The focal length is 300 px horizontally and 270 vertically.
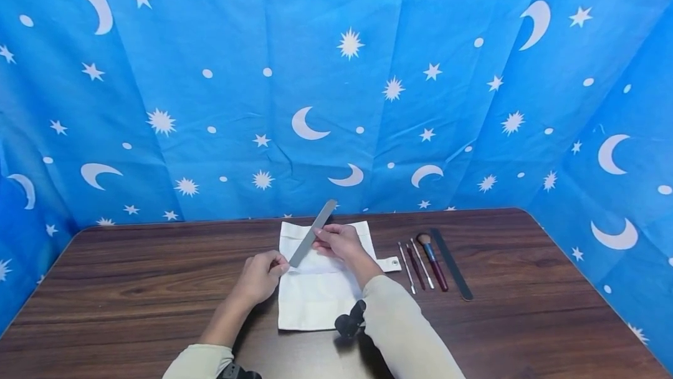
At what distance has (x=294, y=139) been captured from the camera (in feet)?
1.750

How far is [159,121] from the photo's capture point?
0.487m

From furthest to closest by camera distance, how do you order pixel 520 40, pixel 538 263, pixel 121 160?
pixel 538 263 > pixel 121 160 > pixel 520 40

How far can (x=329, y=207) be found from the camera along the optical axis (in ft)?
2.026

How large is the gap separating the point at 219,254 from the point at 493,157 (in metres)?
0.598

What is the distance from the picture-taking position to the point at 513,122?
1.867 ft

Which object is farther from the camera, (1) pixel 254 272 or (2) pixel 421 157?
(2) pixel 421 157

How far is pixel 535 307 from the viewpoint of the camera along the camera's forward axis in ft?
1.743

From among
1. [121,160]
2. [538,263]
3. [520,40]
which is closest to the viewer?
[520,40]

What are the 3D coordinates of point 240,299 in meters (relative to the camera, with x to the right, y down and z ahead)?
(-0.139, 0.177, 0.436)

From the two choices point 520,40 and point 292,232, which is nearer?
point 520,40

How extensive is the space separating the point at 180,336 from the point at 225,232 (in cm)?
22.8

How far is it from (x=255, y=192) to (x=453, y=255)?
1.406 ft

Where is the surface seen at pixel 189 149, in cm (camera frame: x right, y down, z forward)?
(-26.6, -8.1, 53.2)

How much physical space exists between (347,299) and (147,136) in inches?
18.36

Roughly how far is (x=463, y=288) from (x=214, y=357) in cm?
42.3

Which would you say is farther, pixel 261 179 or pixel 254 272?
pixel 261 179

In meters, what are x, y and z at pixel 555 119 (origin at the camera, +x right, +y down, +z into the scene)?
(0.411, -0.147, 0.564)

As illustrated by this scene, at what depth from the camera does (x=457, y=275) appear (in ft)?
1.885

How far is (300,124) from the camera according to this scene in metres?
0.508

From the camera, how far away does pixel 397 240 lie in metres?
0.637

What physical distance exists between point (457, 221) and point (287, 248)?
15.32 inches

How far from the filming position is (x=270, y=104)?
1.599 ft
